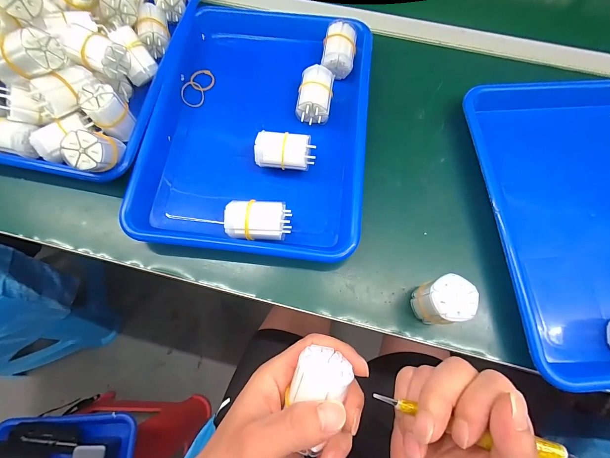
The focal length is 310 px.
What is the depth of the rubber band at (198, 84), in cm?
40.5
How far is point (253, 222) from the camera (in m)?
0.30
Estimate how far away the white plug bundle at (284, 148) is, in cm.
35.0
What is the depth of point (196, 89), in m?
0.40
